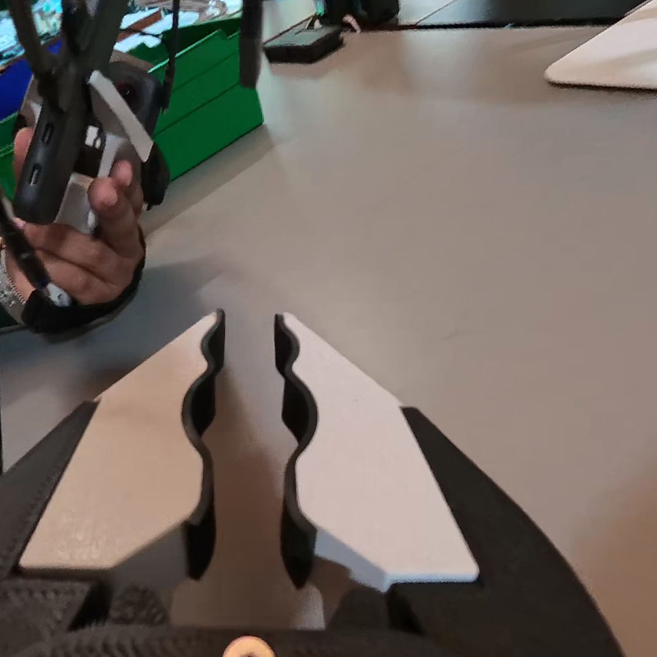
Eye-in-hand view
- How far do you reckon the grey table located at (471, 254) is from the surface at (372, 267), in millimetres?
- 55 mm
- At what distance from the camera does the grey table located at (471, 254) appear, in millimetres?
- 277 mm
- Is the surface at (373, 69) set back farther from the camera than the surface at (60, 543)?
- yes
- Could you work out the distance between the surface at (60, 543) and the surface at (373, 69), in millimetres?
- 599 mm
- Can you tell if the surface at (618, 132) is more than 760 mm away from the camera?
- no
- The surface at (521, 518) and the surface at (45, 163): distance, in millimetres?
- 190 mm
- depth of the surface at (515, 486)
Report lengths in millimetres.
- 176 mm
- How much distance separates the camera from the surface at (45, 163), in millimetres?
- 163 mm
